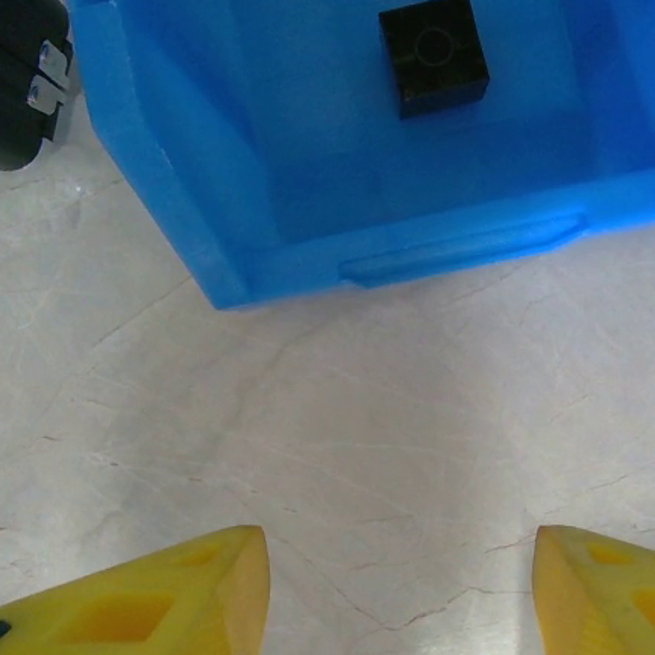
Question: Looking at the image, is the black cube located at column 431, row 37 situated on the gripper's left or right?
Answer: Right.

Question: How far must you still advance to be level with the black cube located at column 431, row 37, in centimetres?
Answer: About 16.2 cm.

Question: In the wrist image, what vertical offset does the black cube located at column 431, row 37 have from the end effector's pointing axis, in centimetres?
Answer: Up by 7.5 cm.

